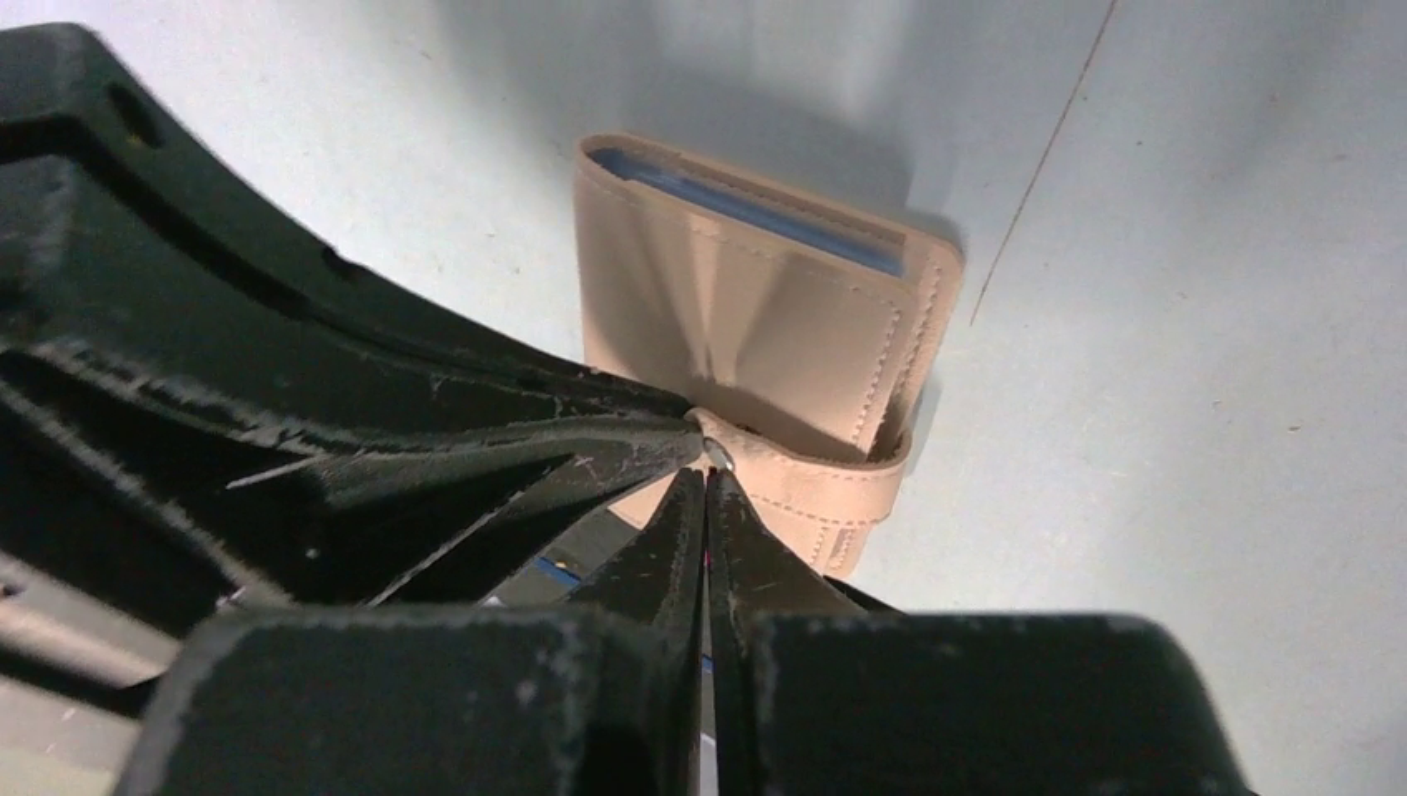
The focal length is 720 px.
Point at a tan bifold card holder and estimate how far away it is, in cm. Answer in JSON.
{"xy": [769, 299], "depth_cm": 13.2}
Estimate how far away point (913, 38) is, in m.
0.107
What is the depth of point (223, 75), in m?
0.209
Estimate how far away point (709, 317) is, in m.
0.142
